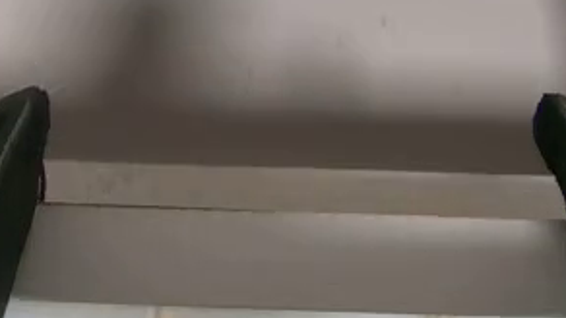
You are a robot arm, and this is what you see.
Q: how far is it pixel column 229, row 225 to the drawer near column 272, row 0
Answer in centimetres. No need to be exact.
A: about 20 centimeters
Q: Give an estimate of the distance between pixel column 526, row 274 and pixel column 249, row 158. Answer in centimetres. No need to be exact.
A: about 17 centimeters
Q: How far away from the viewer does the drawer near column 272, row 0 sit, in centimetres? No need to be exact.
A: about 32 centimeters
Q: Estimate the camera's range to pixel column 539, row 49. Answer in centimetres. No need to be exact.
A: about 32 centimeters
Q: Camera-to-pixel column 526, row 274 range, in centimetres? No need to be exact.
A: about 14 centimeters
